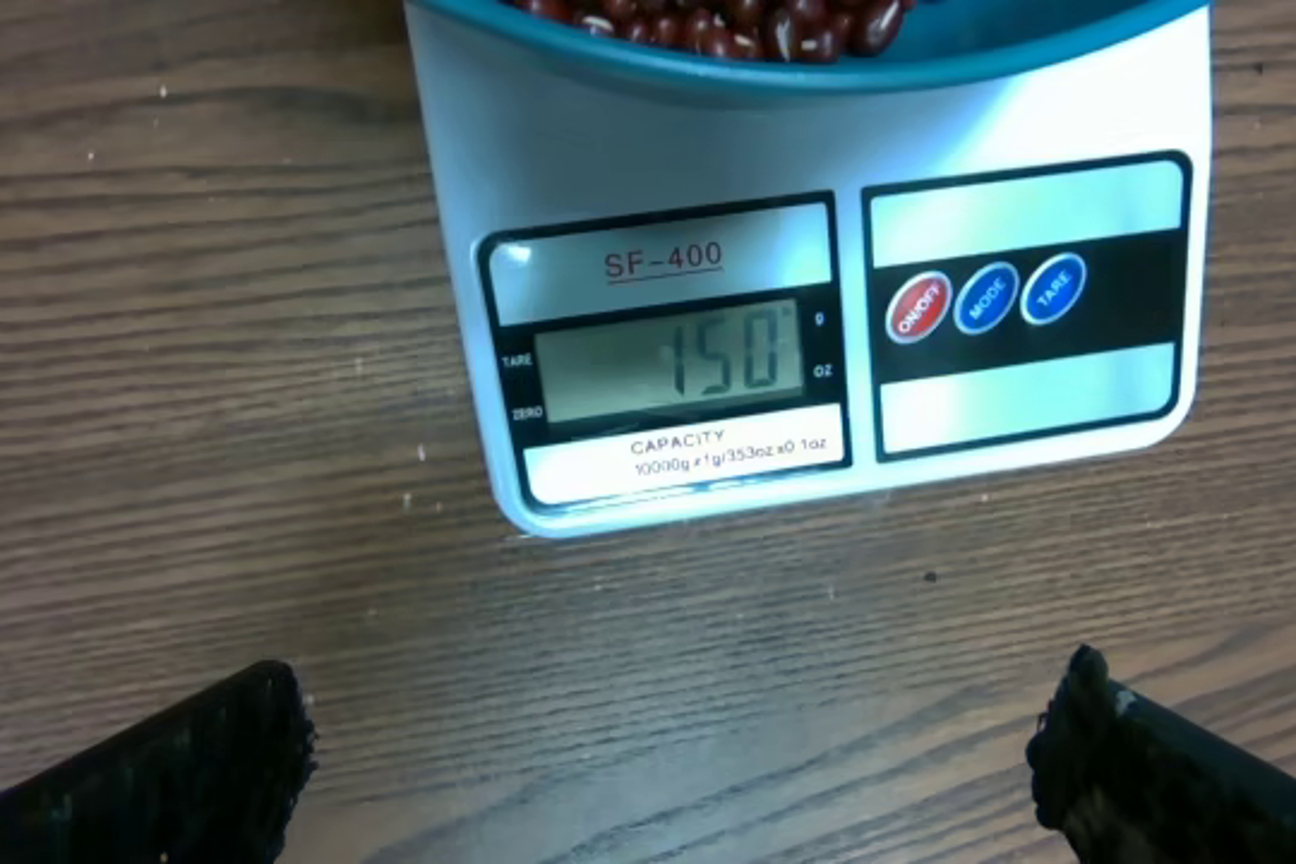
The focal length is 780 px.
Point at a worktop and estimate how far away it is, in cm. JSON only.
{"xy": [159, 361], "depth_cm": 16.1}
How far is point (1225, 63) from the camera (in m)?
0.174
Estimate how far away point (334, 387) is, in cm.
16.5
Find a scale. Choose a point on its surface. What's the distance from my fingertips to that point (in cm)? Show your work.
Where the fingertips would meet: pixel (683, 710), depth ≈ 9.5 cm
Scale: pixel (850, 313), depth ≈ 15.5 cm
Ahead = object depth − fingertip depth = 15.5 − 9.5 = 6.0 cm
Right of the fingertips ≈ 3.3 cm
Down from the fingertips ≈ -5.8 cm
Total distance = √(ahead² + right² + down²) = √(6.0² + 3.3² + (-5.8)²) = 9.0 cm
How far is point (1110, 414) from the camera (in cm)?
16.7
